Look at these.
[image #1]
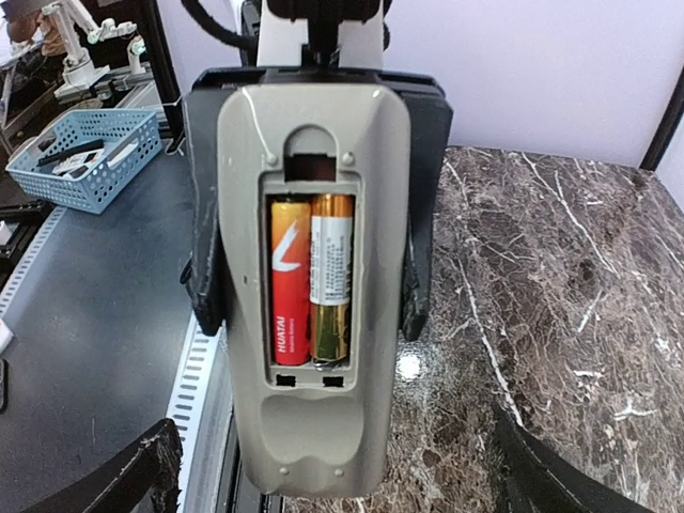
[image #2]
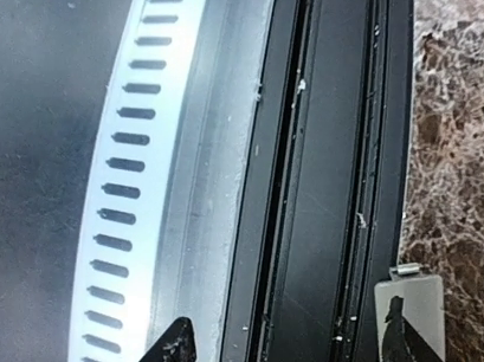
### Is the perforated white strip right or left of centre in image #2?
left

